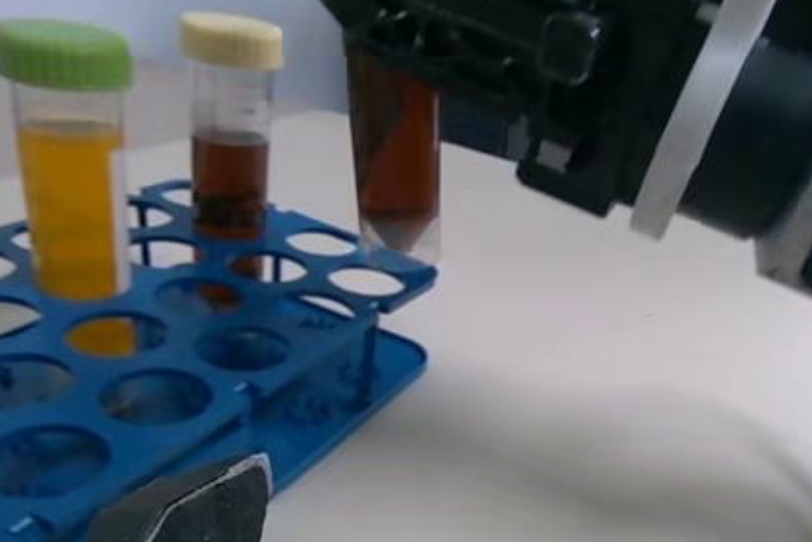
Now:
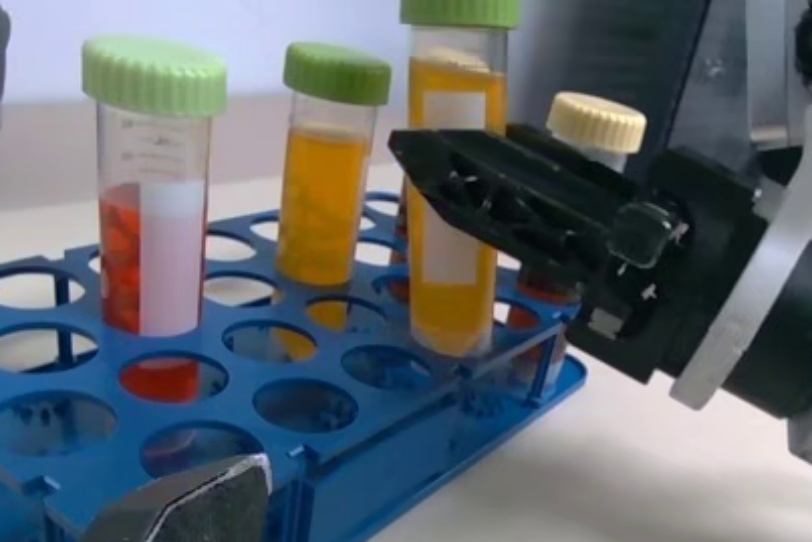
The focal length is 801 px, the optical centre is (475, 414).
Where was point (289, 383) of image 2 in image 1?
[33, 432]
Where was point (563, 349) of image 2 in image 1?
[386, 338]
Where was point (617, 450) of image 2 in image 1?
[455, 440]
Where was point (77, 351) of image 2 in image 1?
out of view
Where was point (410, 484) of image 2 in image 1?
hidden
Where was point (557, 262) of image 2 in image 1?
moved
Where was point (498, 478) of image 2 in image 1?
[320, 493]
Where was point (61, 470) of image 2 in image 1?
out of view
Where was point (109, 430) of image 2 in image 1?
out of view
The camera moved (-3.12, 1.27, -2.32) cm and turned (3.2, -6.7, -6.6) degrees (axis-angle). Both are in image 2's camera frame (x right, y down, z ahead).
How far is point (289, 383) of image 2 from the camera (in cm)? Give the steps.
Match in image 1: (33, 432)
Lens distortion: small
With the camera's turn undone = (33, 432) rotated by (-3.2, 6.7, 6.6) degrees = (146, 432)
Shift in x = 146 - 289 = -143 px
Pixels from centre = 146 - 475 = -329 px
Depth = (focal length × move right - pixels from centre × move ahead) / shift = (801 × (-3.12) - (-329) × (-2.32)) / (-143) = (-2499.12 - 763.28) / (-143) = -3262.4 / (-143) = 22.8 cm
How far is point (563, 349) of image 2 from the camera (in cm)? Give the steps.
Match in image 1: (386, 338)
Lens distortion: small
With the camera's turn undone = (386, 338) rotated by (-3.2, 6.7, 6.6) degrees = (487, 379)
Shift in x = 487 - 563 = -76 px
Pixels from centre = 487 - 475 = 12 px
Depth = (focal length × move right - pixels from centre × move ahead) / shift = (801 × (-3.12) - 12 × (-2.32)) / (-76) = (-2499.12 - (-27.84)) / (-76) = -2471.28 / (-76) = 32.5 cm
